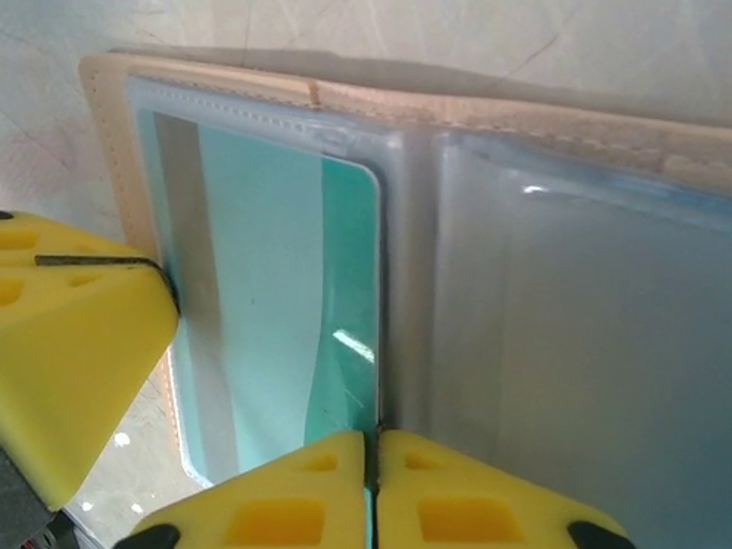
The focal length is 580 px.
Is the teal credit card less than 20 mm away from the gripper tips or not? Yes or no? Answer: no
